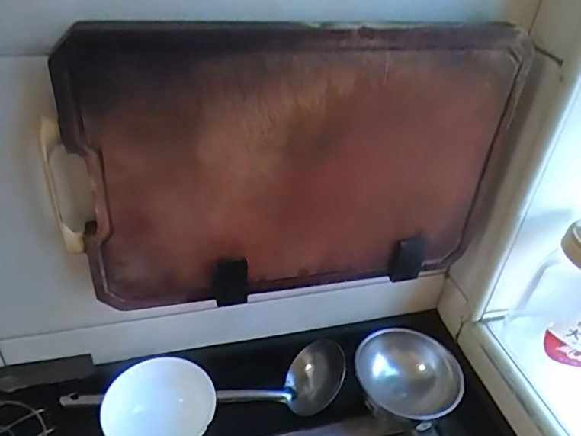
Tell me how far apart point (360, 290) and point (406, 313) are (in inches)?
3.70

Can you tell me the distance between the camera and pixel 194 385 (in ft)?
1.865

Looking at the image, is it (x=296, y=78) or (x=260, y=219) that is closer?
(x=296, y=78)

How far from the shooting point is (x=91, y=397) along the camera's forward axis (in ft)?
1.908

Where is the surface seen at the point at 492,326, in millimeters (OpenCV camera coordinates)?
(244, 132, 614)

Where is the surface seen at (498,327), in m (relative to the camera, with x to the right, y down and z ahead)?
(0.249, 0.131, 0.608)

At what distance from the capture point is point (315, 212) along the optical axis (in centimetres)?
48.6

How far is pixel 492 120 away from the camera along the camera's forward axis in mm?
482

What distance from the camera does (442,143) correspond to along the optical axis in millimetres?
482

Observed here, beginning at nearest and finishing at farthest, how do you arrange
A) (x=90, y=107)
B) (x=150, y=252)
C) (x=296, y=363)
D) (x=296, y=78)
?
(x=90, y=107), (x=296, y=78), (x=150, y=252), (x=296, y=363)

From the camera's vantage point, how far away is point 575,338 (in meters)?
0.516

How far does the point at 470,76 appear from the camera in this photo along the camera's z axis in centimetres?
44.8

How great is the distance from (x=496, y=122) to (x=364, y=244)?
0.571 ft

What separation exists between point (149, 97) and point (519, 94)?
1.095 feet

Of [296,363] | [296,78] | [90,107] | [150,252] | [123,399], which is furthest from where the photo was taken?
[296,363]

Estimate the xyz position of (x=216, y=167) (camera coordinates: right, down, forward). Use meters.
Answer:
(-0.063, -0.043, 0.432)

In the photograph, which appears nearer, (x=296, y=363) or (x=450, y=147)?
(x=450, y=147)

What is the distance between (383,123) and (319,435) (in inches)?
14.47

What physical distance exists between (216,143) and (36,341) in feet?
1.044

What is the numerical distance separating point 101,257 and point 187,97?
0.173 metres

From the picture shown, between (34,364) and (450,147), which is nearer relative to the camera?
(450,147)

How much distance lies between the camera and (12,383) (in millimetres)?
561

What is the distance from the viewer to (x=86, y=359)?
1.912ft
